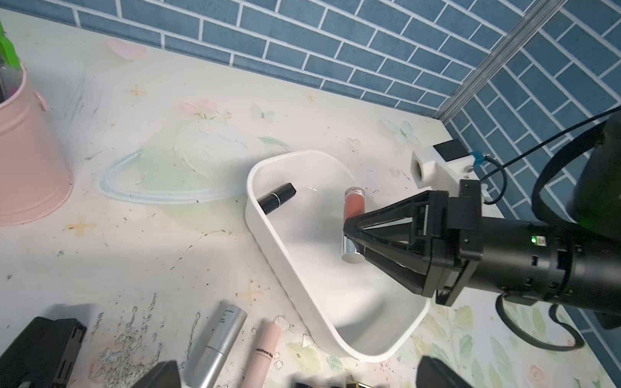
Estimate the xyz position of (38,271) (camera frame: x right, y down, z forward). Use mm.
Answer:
(-249, 66, 216)

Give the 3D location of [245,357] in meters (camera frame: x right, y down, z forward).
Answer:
(-0.068, 0.159, 0.250)

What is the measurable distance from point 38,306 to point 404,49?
2.445ft

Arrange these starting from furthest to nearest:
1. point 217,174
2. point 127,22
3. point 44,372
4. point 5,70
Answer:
1. point 127,22
2. point 217,174
3. point 5,70
4. point 44,372

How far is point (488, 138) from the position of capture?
728 millimetres

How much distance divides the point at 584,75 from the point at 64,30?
943 mm

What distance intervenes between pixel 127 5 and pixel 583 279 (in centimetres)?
64.3

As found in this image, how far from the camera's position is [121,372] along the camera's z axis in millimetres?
202

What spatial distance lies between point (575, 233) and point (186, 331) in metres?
0.328

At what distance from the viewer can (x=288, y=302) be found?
30.0 cm

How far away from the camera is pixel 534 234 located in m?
0.189

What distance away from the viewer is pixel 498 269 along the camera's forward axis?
7.27 inches

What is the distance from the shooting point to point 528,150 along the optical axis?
652 mm

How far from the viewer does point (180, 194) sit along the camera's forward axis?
31.7cm

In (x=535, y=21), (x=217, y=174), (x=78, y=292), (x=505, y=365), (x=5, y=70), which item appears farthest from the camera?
(x=535, y=21)

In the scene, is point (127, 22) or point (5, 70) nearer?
point (5, 70)

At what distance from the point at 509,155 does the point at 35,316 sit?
2.956 feet

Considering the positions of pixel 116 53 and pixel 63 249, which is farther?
pixel 116 53

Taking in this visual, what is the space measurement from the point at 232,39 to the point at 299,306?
1.585 feet

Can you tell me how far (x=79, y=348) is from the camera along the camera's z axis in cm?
19.6

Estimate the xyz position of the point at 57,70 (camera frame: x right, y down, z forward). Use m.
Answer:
(-0.338, -0.154, 0.341)

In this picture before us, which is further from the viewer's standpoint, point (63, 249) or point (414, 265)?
point (63, 249)

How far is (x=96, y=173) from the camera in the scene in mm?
287
